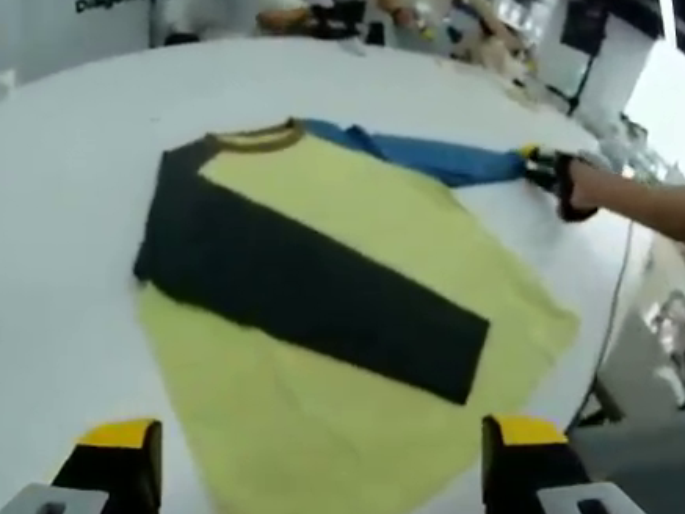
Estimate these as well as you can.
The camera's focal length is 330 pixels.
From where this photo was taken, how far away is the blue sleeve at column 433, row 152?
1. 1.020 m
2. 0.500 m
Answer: 2
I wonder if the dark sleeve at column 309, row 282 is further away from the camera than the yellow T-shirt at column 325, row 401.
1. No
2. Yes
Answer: 2
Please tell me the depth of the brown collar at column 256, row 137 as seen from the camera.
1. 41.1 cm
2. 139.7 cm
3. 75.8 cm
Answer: 1
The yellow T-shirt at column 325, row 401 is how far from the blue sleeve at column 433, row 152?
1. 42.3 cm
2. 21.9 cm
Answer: 1
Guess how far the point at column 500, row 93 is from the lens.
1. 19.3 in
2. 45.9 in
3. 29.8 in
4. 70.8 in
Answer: 2
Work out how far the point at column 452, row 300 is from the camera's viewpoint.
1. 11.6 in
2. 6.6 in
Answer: 1
